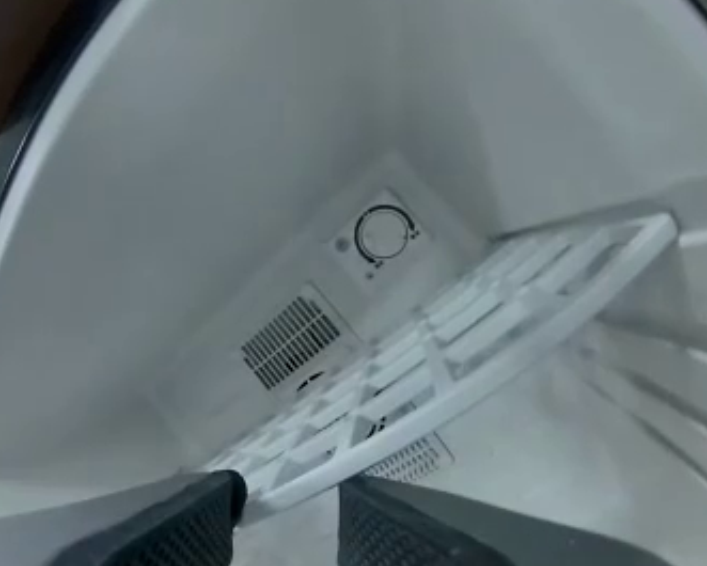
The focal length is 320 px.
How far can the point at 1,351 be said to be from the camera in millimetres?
78

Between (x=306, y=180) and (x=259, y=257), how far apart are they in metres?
0.072

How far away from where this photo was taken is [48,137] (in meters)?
0.053

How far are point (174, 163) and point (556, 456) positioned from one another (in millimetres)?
340

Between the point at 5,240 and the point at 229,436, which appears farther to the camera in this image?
the point at 229,436

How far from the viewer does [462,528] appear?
0.063 m

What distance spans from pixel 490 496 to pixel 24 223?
349mm

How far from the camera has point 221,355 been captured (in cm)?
26.3

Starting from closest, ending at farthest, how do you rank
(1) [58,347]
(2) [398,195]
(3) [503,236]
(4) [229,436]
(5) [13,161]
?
(5) [13,161] → (1) [58,347] → (3) [503,236] → (2) [398,195] → (4) [229,436]

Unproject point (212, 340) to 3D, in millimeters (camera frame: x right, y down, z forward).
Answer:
(-122, 50, 260)

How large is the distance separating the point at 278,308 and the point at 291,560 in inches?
10.30

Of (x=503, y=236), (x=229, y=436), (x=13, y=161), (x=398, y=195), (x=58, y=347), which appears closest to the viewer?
(x=13, y=161)

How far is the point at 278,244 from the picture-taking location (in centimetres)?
23.2

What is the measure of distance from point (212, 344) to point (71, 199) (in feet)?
0.699

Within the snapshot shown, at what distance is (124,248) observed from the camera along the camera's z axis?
4.09 inches

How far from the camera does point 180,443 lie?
0.898 feet

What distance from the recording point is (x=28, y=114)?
51 millimetres

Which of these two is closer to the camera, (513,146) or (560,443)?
(513,146)

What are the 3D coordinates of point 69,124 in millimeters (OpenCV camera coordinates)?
(-65, -40, 54)

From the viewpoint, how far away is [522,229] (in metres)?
0.162

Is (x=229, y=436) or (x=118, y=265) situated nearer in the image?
(x=118, y=265)

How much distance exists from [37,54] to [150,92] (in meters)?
0.034

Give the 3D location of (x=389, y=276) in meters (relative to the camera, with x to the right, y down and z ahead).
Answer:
(0.027, -0.005, 0.240)
